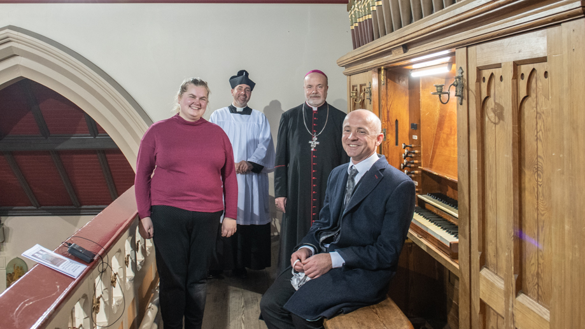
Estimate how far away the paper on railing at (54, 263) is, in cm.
158.8
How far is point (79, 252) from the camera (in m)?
1.713
